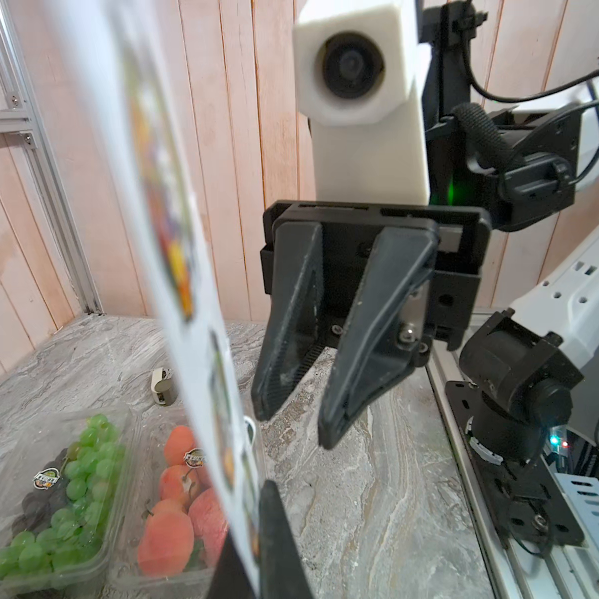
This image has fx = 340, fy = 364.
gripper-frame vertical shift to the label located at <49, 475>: 200mm down
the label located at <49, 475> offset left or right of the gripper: 206mm to the left
